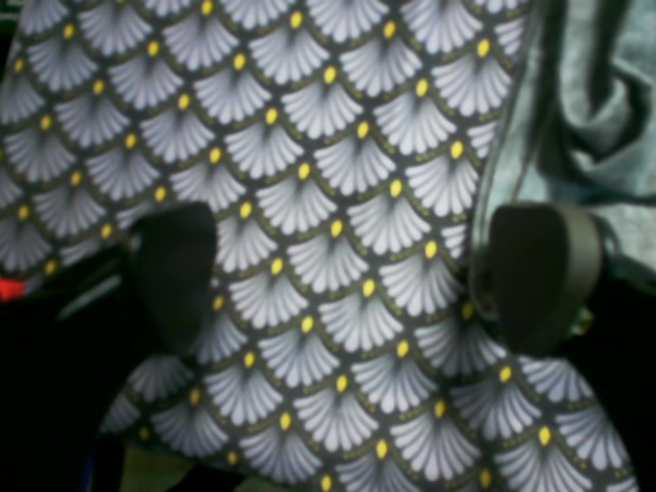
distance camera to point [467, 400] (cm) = 13.6
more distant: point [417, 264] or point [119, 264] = point [417, 264]
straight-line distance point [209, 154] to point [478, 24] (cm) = 11.8
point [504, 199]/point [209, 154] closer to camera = point [504, 199]
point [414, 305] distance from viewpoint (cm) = 14.1
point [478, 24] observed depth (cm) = 13.9
